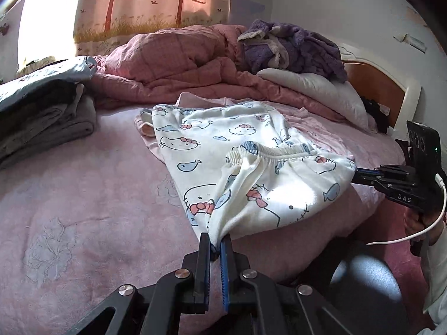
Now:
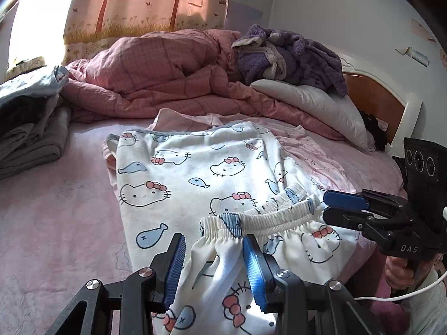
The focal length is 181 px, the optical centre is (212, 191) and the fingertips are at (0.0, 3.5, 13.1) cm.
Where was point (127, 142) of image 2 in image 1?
[159, 113]
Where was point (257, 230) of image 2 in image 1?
[268, 154]
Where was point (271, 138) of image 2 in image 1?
[277, 113]
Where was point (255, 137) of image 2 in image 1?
[263, 112]
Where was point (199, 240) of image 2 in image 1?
[226, 164]
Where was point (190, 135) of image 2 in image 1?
[210, 109]
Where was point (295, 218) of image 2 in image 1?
[294, 152]
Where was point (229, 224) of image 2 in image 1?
[247, 147]
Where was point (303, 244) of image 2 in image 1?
[305, 163]
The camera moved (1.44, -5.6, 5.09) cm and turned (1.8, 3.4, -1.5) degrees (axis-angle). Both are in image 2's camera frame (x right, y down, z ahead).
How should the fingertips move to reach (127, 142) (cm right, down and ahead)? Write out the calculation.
Match in image 1: (159, 113)
Lens distortion: too large to triangulate
Estimated depth ~ 21.8 cm
Right of the camera ~ -11.4 cm
Down from the camera ~ -6.6 cm
Offset = (right, down, depth) - fingertips = (-11.4, -6.6, 21.8) - (0.0, 3.5, 13.1) = (-11.4, -10.1, 8.7) cm
Is that point where the fingertips would close? no
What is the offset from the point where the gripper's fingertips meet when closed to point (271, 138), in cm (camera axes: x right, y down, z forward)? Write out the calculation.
Match in image 1: (277, 113)
Lens distortion: too large to triangulate
Estimated depth ~ 31.3 cm
Right of the camera ~ 11.0 cm
Down from the camera ~ -9.9 cm
Offset = (right, down, depth) - fingertips = (11.0, -9.9, 31.3) - (0.0, 3.5, 13.1) = (11.0, -13.4, 18.2) cm
Is that point where the fingertips would close? no
